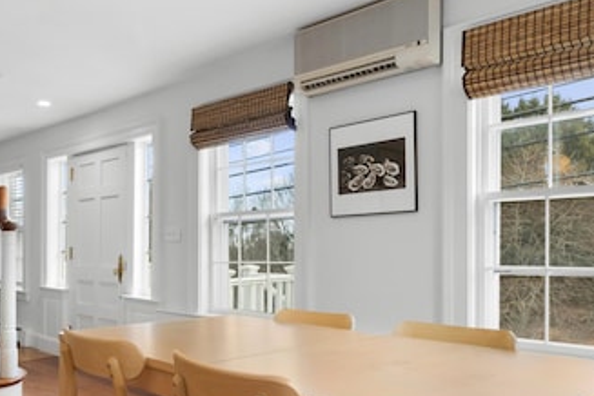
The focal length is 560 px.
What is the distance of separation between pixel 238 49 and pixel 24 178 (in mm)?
3478

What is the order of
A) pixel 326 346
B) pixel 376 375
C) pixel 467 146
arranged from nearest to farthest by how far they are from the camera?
pixel 376 375 → pixel 326 346 → pixel 467 146

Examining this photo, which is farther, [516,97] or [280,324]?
[516,97]

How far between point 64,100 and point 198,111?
148cm

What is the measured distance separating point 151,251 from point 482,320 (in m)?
2.75

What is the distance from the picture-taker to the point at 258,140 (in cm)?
408

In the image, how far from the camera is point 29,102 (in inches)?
190

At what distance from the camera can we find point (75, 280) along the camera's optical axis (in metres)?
5.32

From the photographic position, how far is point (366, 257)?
333 cm

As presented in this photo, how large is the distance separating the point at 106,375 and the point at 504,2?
2.51 meters

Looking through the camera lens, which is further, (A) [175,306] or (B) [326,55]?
(A) [175,306]

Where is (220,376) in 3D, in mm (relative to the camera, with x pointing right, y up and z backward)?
(-175, -412, -1250)

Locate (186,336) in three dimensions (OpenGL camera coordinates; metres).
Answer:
(-0.41, -0.51, -1.98)

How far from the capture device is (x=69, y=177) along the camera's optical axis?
5465mm

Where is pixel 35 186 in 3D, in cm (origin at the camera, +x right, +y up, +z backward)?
(-289, 14, -589)

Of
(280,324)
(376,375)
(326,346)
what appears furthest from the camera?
(280,324)

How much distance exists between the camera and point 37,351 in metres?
5.54

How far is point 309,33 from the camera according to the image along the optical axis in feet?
11.6

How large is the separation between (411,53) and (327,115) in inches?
25.7

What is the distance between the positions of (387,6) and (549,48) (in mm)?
843

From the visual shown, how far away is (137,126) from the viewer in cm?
477

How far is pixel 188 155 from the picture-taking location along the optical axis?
4.37 metres

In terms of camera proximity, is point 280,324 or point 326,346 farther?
point 280,324
